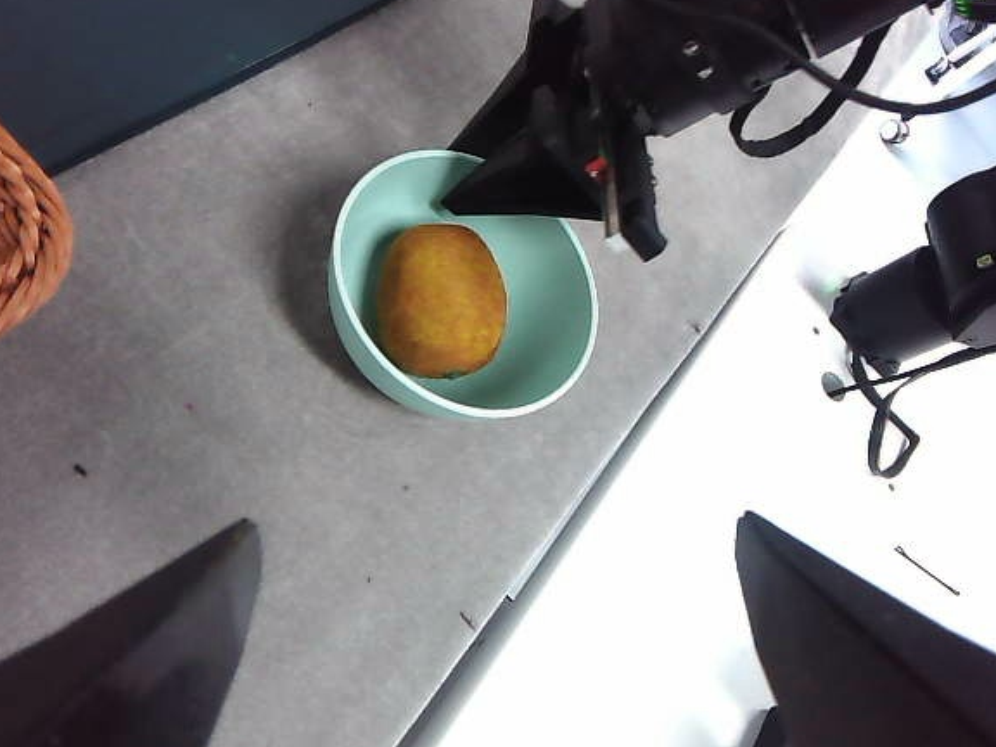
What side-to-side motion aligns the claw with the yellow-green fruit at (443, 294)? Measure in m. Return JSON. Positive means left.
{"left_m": 0.025}
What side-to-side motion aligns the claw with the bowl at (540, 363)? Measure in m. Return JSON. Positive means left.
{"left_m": -0.016}
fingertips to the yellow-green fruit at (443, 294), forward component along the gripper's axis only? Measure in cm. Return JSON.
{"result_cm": 20.7}
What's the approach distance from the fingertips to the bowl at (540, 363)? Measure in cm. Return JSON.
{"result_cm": 21.7}
